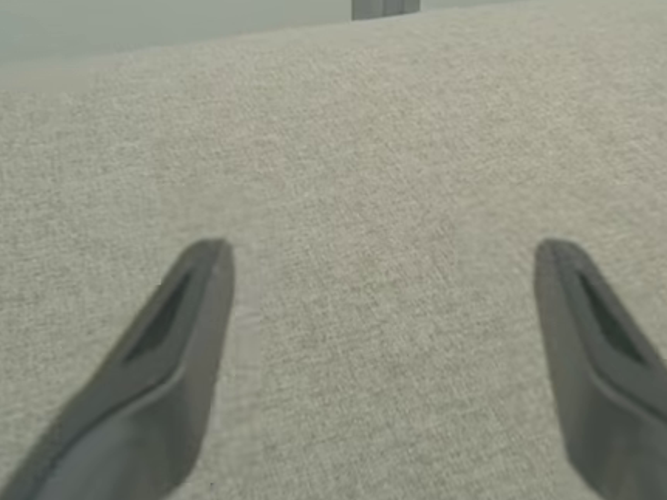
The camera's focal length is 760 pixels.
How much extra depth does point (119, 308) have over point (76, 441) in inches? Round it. About 6 inches
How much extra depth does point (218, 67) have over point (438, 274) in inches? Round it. About 5 inches
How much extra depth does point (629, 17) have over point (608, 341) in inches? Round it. About 12 inches
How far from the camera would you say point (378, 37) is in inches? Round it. About 15 inches
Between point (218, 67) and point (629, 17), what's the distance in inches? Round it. About 9 inches
